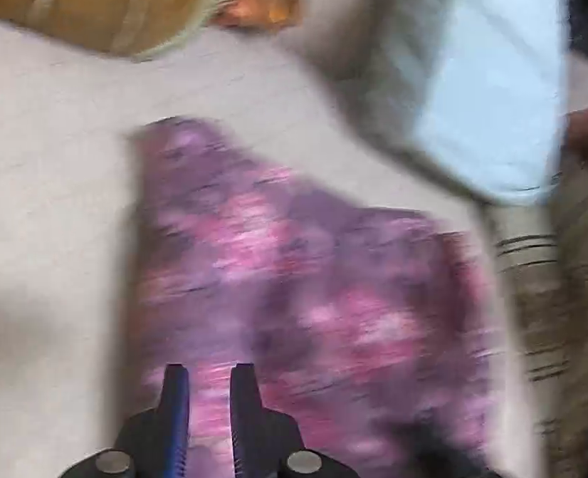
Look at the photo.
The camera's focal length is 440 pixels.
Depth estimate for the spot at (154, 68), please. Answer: Depth: 0.361 metres.
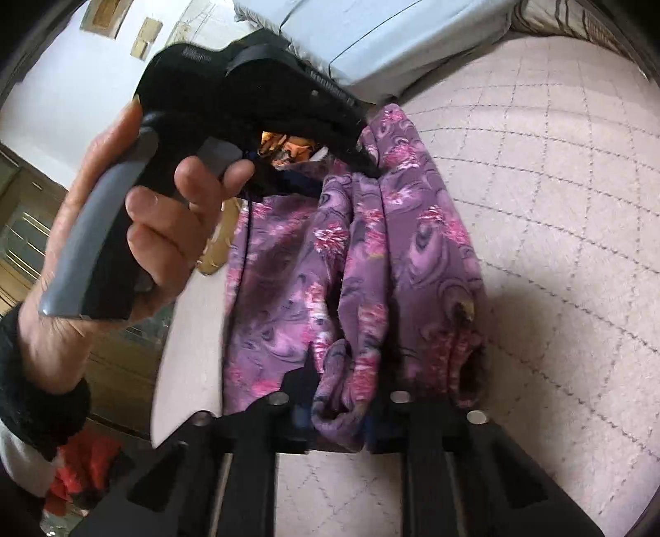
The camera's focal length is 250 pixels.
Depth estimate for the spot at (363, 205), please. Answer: Depth: 0.152 metres.
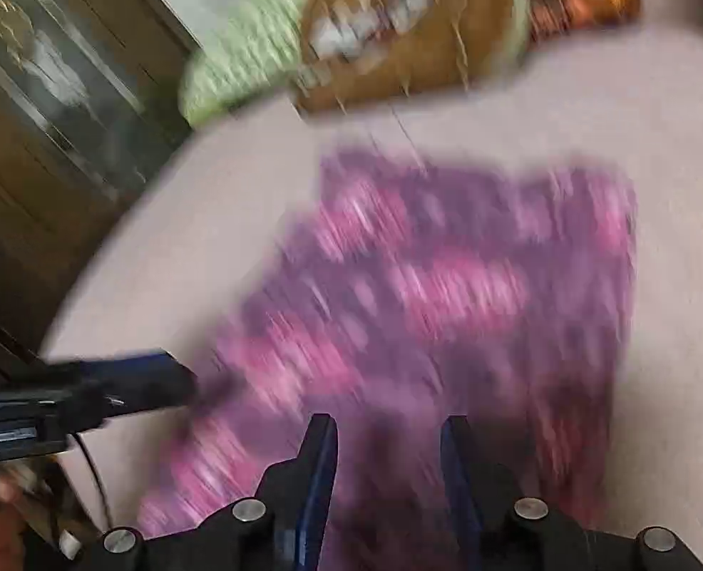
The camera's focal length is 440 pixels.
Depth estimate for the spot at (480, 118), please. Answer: Depth: 0.334 metres.
